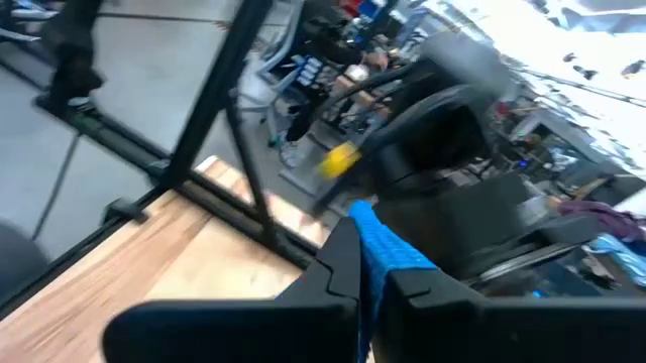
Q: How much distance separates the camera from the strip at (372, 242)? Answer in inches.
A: 3.3
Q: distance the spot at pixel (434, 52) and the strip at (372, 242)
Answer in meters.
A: 0.155
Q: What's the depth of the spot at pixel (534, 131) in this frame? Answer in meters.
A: 4.457
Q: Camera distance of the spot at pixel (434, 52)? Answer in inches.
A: 7.7
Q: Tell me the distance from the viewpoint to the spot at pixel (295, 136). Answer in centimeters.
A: 261.2
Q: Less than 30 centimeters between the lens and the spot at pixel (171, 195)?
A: No.
